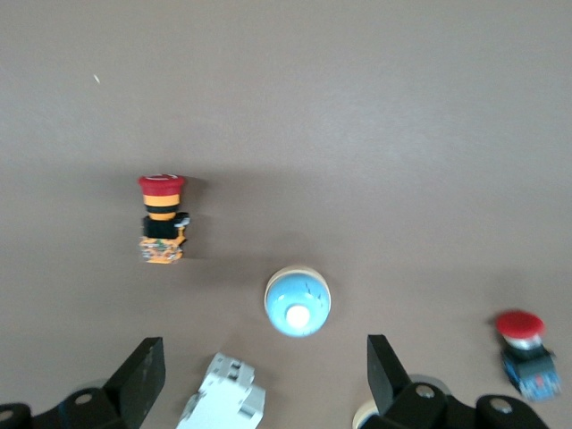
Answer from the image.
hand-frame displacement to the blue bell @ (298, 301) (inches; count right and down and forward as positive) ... (0.8, 1.3, 5.5)
